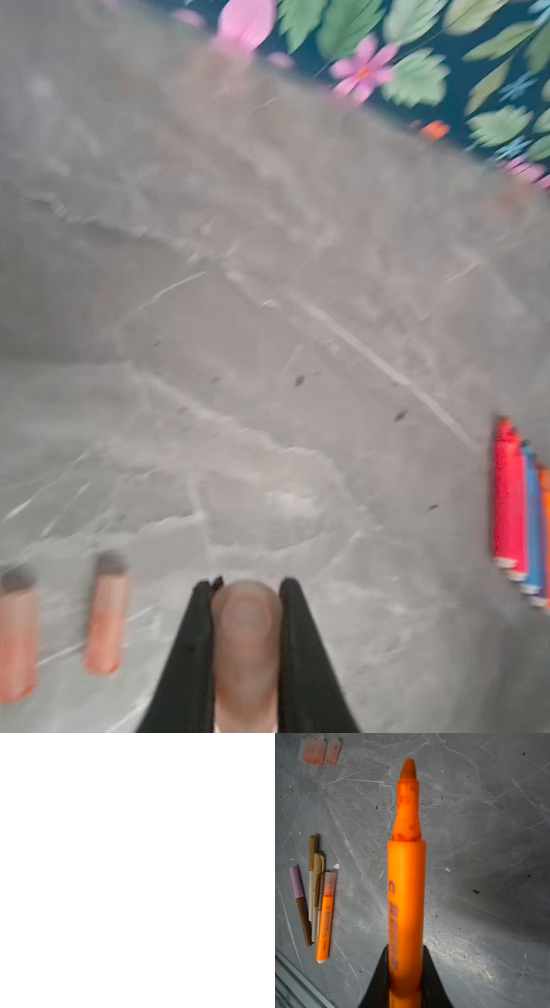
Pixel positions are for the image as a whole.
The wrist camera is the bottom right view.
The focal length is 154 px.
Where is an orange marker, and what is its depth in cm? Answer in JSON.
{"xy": [406, 888], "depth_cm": 5.7}
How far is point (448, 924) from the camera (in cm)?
16.9
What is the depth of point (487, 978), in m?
0.151
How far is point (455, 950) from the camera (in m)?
0.165
